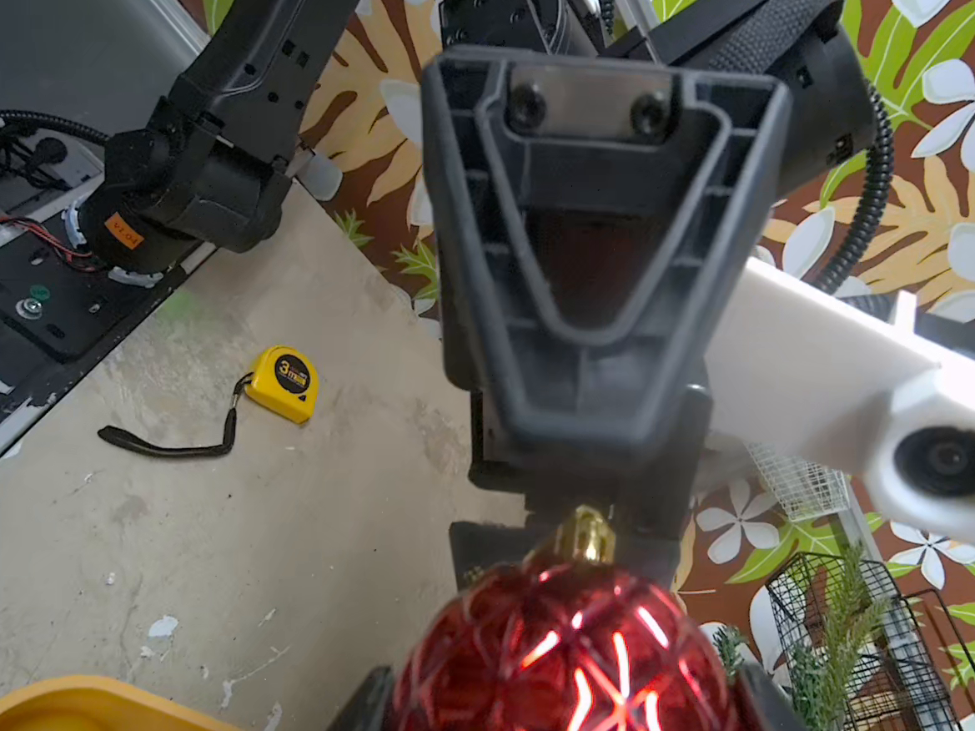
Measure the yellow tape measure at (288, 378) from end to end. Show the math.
Real size ≈ 5.4 cm
Edges: (272, 411), (301, 354)
Size in the image = √((301 − 272)² + (411 − 354)²) = 64 px
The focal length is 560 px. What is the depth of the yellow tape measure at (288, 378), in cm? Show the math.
Depth = focal length × real size / size in the image = 560 × 5.4 / 64 = 47.2 cm
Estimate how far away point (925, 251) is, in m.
0.724
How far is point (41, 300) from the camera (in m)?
0.363
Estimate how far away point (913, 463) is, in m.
0.139
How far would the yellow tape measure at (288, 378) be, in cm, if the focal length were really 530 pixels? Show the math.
Depth = focal length × real size / size in the image = 530 × 5.4 / 64 = 44.7 cm
